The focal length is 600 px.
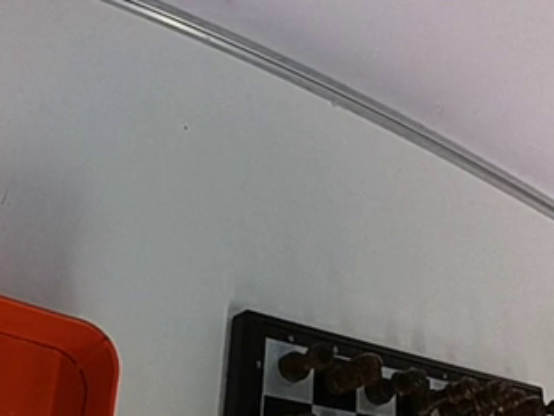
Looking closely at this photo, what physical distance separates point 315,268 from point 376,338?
6.3 centimetres

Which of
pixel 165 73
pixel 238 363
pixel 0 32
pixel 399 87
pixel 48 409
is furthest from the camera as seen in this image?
pixel 399 87

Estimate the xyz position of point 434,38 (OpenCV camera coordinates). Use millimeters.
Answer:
(132, -141, 477)

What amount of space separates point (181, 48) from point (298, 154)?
113mm

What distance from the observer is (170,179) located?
36.0 centimetres

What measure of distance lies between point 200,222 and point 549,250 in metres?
0.39

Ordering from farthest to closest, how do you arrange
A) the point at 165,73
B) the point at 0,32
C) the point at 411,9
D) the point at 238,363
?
1. the point at 411,9
2. the point at 165,73
3. the point at 0,32
4. the point at 238,363

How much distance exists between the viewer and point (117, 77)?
0.38m

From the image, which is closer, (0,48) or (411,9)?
(0,48)

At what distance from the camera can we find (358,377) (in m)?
0.32

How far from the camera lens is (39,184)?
31.0cm

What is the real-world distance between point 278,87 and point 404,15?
0.12 metres

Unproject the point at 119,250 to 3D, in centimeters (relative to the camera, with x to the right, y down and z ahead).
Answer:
(-8.6, 2.3, 31.9)

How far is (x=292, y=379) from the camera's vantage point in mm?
323

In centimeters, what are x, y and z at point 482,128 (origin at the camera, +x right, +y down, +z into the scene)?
(20.3, -7.9, 56.8)

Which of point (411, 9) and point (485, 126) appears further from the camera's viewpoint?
point (485, 126)

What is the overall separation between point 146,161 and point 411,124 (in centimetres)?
28.8

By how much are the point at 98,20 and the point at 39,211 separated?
0.16 metres

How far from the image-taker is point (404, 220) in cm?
46.2

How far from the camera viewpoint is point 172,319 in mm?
318

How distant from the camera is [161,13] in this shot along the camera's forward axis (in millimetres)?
436

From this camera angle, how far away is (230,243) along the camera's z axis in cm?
36.2
